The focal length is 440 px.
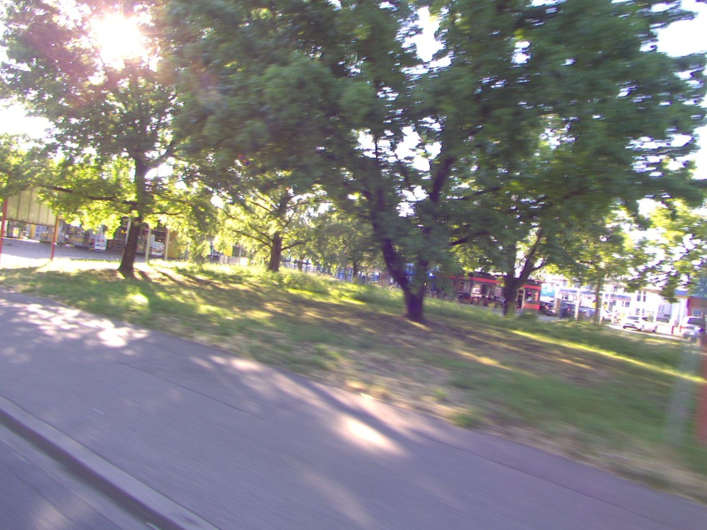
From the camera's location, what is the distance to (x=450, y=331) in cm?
1141

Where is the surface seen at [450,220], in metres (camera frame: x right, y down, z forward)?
(2.30, -1.01, 10.26)

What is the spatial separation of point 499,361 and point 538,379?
116cm

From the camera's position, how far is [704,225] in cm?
2334

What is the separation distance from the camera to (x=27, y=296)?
955cm

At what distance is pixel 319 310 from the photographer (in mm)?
12787

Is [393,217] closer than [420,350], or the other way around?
[420,350]

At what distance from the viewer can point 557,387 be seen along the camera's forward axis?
6.43 meters

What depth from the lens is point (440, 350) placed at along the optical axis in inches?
326

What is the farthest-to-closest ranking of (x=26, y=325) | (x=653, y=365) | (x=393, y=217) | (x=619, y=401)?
(x=653, y=365), (x=393, y=217), (x=26, y=325), (x=619, y=401)

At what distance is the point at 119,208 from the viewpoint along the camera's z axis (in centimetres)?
1842

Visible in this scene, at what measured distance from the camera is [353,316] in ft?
40.3

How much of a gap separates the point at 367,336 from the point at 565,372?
147 inches

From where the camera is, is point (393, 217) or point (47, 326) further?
point (393, 217)

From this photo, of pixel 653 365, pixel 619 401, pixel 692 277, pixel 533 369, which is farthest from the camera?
pixel 692 277

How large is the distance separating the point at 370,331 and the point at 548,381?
4.20m

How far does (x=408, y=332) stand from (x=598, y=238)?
10574 mm

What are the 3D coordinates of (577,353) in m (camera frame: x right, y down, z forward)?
(5.33, 2.02, 10.27)

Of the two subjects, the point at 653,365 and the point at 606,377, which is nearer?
the point at 606,377

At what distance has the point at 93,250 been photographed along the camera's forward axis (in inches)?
1506

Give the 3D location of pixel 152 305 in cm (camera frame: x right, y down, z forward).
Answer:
(-425, 83, 925)

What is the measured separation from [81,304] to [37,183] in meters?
8.96

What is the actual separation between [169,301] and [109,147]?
5.87m
